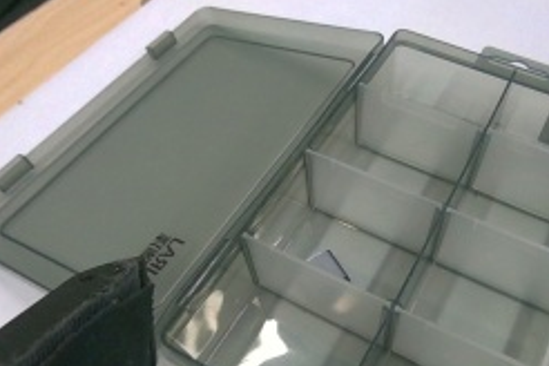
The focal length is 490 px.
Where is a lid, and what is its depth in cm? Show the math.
Location: (172, 166)
Opposite edges: (35, 282), (297, 20)
Apparent size = √((297 − 35)² + (282 − 20)²) = 371 px
True size ≈ 20.1 cm
Distance from the camera = focal length × true size ÷ apparent size = 490 × 20.1 ÷ 371 = 26.5 cm
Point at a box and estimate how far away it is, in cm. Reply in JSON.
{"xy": [541, 344], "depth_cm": 20.6}
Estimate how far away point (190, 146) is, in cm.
26.3
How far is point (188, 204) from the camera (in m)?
0.243
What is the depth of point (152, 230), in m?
0.234
